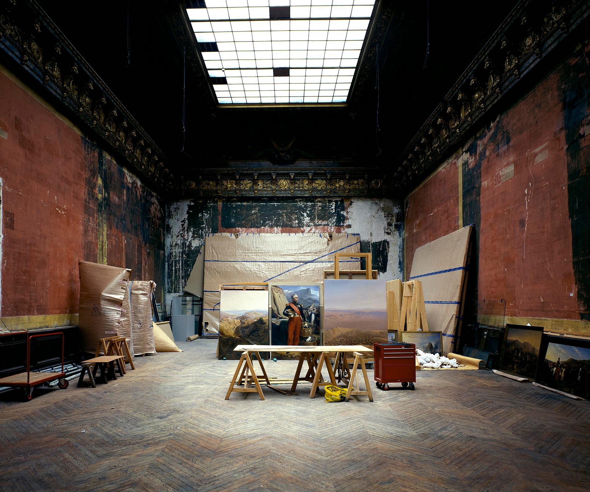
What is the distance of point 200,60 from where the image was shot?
8984 millimetres

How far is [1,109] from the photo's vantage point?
5.68m

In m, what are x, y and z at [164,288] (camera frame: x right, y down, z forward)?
(-4.48, 1.44, 13.41)

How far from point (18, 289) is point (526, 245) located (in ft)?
26.4

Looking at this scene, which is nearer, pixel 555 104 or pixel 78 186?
pixel 555 104

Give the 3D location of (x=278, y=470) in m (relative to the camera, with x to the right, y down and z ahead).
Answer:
(-0.12, 1.59, 2.79)

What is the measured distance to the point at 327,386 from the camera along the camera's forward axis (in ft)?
16.3

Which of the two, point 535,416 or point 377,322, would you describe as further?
point 377,322

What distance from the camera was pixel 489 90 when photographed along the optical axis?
24.7 ft

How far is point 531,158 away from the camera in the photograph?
6418mm

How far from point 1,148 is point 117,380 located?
3.82 meters

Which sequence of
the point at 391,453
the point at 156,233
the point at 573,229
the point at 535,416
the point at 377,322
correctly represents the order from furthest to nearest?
the point at 156,233 > the point at 377,322 > the point at 573,229 > the point at 535,416 > the point at 391,453

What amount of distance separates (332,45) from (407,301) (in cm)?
595

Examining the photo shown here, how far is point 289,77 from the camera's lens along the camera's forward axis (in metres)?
9.88

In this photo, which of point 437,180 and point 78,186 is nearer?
point 78,186

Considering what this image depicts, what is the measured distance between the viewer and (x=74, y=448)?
3.20m

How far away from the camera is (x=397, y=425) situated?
3.82m

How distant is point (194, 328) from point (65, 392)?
757 cm

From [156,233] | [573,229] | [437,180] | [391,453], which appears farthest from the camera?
[156,233]

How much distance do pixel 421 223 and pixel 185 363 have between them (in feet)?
25.4

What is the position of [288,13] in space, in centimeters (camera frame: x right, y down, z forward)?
(-13, -445, 750)

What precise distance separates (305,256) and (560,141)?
28.4ft

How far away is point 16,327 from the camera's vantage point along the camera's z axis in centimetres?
582
